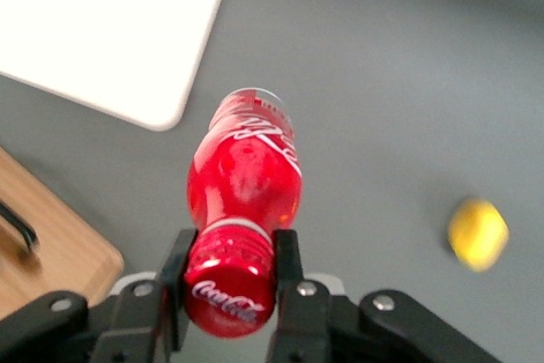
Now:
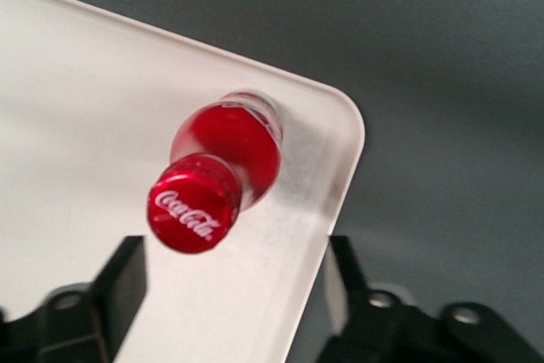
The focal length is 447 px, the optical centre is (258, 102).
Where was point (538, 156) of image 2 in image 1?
out of view
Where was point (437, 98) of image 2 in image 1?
out of view
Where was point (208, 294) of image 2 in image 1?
[149, 59]
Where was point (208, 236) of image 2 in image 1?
moved
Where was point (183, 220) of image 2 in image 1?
moved
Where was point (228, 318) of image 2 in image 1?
[160, 74]
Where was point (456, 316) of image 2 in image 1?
on the gripper
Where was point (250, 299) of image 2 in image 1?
[172, 63]
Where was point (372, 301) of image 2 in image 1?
on the gripper
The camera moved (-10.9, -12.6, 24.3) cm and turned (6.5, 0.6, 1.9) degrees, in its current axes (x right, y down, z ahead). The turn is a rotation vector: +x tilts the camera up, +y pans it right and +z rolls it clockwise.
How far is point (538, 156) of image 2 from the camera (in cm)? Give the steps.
Same point in image 1: out of view, so can't triangulate
Depth by eye ≈ 31.5 cm
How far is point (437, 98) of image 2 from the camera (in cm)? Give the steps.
Same point in image 1: out of view, so can't triangulate
Depth by eye ≈ 31.4 cm
